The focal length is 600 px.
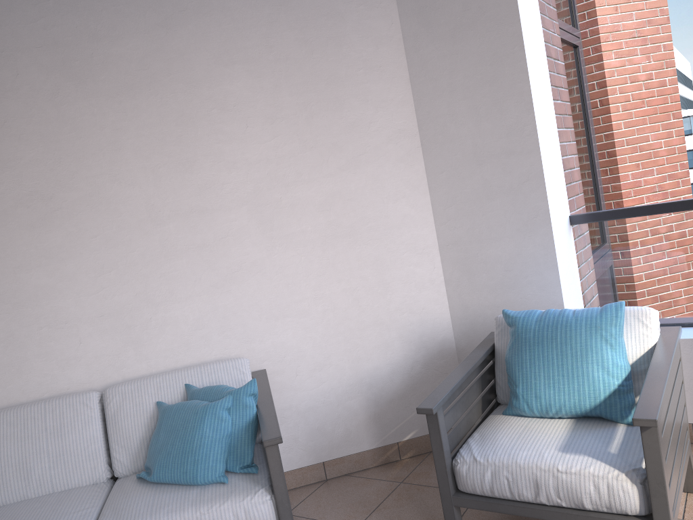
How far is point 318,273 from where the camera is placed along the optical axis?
301cm

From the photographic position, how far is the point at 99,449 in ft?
8.51

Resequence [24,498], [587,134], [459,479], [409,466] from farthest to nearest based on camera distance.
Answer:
1. [587,134]
2. [409,466]
3. [24,498]
4. [459,479]

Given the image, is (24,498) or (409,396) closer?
(24,498)

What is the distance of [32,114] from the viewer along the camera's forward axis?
2716 mm

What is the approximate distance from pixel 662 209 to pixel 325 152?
63.8 inches

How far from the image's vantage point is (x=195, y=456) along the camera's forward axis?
2.32 m

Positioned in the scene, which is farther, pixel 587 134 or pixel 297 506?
pixel 587 134

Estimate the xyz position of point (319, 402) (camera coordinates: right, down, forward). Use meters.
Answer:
(-0.14, 0.72, 3.05)

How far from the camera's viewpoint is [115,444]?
260 cm

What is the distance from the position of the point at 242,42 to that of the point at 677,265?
232 cm

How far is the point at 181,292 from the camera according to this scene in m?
2.89

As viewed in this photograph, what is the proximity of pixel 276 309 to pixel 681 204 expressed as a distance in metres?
1.97

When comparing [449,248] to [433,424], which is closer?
[433,424]

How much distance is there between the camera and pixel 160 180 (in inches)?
112

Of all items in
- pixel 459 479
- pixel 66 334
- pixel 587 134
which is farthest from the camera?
pixel 587 134

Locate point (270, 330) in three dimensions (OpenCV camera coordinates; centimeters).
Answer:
(-38, 35, 298)

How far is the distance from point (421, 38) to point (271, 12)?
75 cm

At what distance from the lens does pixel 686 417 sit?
2.31 m

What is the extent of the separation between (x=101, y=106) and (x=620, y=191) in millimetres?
4132

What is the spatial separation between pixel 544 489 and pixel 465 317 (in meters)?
1.19

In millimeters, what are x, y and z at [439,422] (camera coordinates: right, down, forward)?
(341, 593, 2197)

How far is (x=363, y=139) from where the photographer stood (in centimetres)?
301
